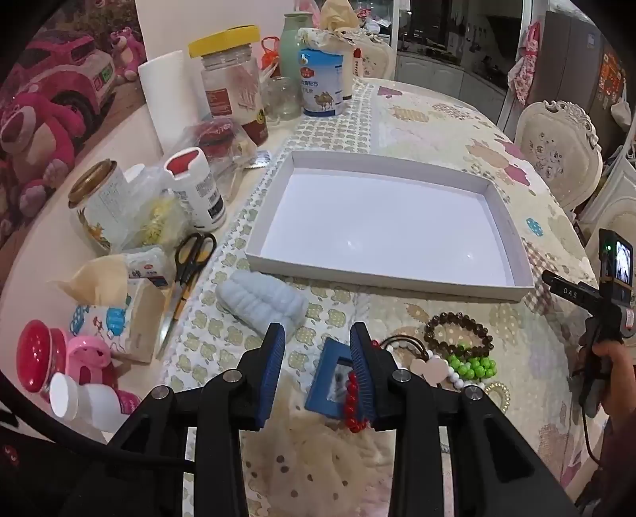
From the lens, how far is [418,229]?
0.955 feet

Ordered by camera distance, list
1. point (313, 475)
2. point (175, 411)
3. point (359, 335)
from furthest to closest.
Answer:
point (313, 475) → point (359, 335) → point (175, 411)

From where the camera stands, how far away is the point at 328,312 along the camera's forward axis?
9.43 inches

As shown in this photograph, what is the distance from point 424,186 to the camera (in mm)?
341

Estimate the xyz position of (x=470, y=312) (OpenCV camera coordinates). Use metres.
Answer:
(0.168, 0.050, 0.229)

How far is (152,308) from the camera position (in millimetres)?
228

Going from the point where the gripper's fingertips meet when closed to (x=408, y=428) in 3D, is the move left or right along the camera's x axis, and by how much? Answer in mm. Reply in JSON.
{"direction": "right", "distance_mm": 25}

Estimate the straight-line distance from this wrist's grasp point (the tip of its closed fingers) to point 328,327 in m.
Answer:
0.103

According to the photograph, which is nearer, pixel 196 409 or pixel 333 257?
pixel 196 409

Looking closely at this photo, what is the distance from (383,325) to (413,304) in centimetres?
4.1

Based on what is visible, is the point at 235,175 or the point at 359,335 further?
the point at 235,175

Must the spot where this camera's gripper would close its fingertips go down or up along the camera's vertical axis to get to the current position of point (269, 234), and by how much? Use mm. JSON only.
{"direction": "up", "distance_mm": 74}

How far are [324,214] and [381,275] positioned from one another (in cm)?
12.6

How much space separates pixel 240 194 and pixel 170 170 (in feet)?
0.441

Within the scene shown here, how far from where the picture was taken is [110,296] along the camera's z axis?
189 millimetres

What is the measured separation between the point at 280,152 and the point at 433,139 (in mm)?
331

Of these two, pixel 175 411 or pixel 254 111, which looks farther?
pixel 254 111

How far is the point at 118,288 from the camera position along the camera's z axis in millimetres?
189

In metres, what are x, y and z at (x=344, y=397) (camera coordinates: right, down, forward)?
(0.022, 0.105, 0.177)

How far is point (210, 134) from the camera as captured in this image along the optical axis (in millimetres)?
317

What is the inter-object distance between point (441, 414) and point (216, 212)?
31.4 cm

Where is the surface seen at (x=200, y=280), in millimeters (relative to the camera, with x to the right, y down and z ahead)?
(-134, 16, 257)

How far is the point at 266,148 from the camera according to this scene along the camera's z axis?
430 mm

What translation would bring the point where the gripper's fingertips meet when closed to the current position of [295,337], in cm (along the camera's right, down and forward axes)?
(-2.2, 3.2, 9.5)

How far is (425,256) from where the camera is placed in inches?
10.58

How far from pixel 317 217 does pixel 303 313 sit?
138mm

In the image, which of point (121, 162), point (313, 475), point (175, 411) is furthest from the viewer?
point (121, 162)
